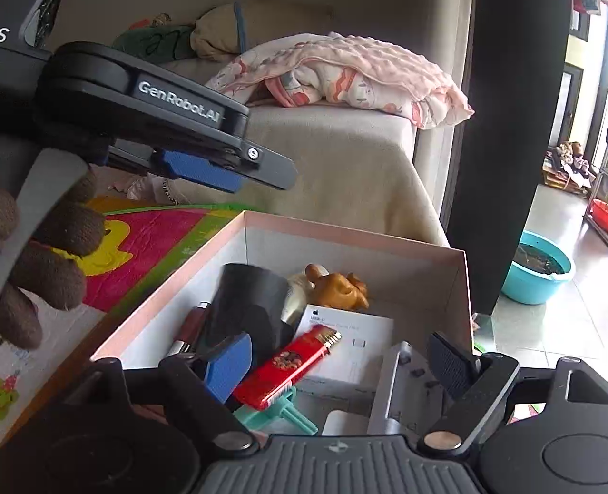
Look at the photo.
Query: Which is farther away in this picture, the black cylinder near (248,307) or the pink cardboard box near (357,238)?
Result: My answer is the pink cardboard box.
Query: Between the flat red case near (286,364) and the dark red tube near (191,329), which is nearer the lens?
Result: The flat red case, I think.
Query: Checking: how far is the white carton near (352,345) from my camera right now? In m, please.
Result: That's 0.23 m.
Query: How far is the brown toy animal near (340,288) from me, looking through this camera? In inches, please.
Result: About 11 in from the camera.
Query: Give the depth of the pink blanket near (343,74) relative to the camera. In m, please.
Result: 0.41 m, roughly.
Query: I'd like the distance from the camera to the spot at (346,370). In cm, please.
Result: Roughly 21 cm.
